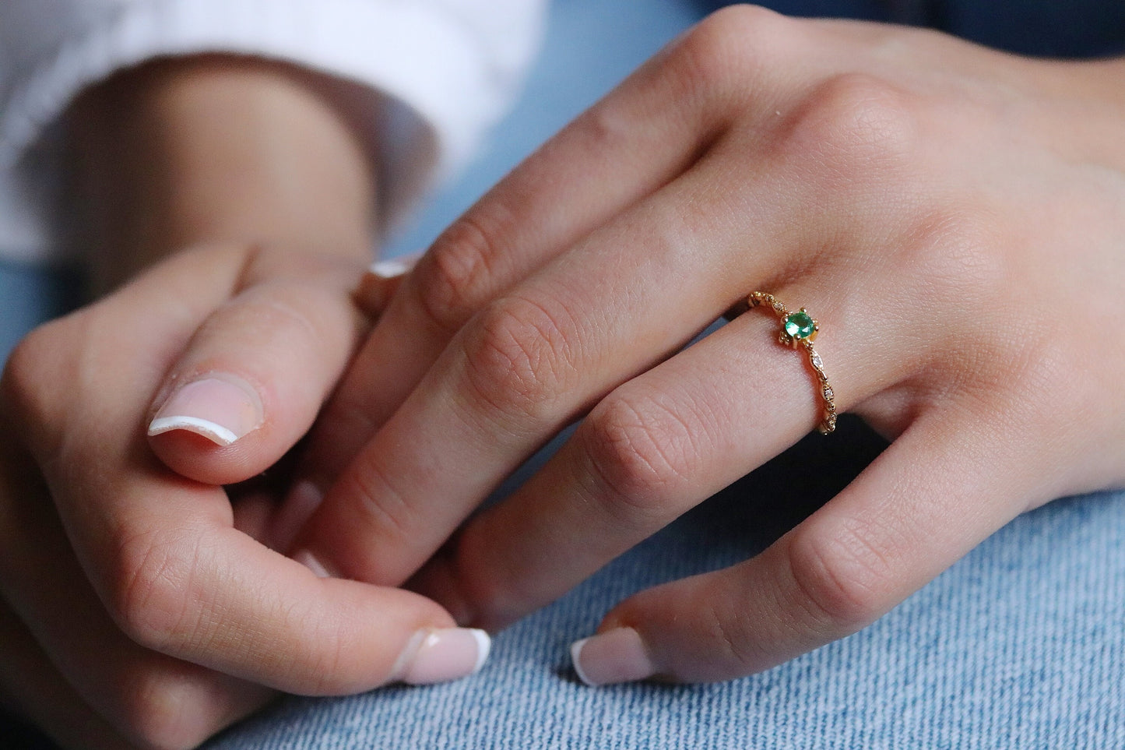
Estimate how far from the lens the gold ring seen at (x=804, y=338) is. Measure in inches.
6.4 inches
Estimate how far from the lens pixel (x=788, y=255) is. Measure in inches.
6.6 inches
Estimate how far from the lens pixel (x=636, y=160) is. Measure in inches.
7.1 inches
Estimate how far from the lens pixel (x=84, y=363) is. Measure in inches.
7.1 inches
